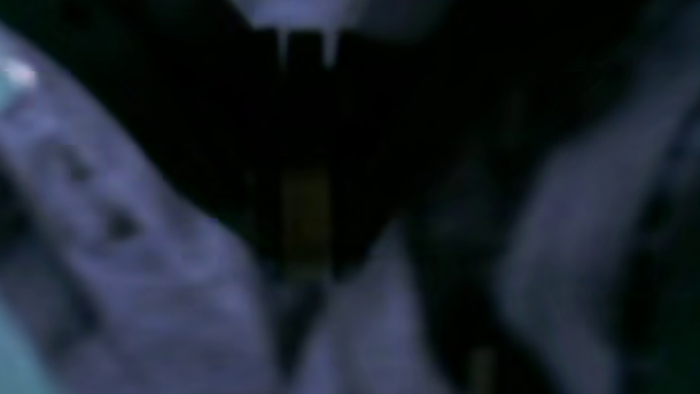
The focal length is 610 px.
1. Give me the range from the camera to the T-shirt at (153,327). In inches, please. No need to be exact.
approximately 7 in
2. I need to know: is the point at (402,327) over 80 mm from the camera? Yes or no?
yes
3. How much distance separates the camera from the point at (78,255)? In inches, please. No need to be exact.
approximately 8 in
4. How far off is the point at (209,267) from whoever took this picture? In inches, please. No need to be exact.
approximately 6 in
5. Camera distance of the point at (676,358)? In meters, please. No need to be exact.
approximately 0.19 m
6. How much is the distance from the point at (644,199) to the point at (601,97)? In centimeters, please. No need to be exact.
approximately 3 cm
